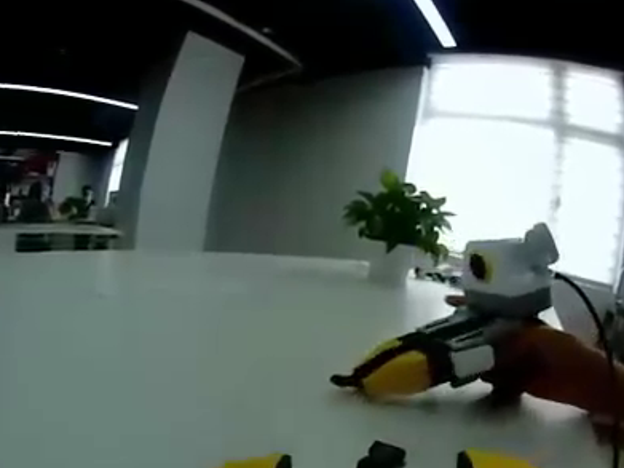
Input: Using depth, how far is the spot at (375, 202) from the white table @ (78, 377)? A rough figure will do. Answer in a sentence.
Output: It comes to 1.0 metres.
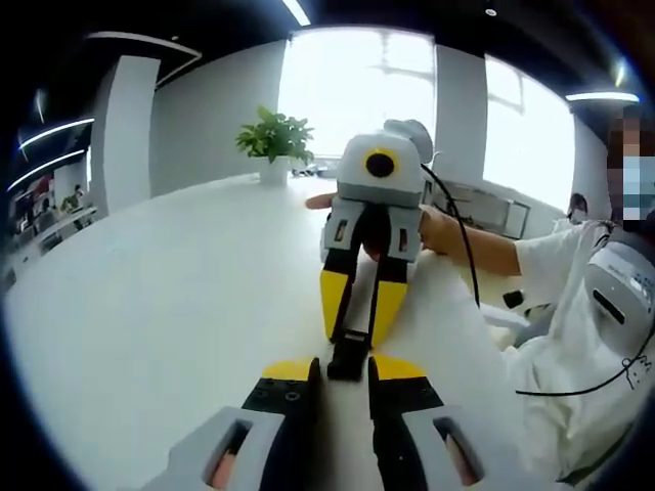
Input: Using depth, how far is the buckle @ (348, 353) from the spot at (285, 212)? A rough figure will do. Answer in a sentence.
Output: It comes to 0.4 metres.
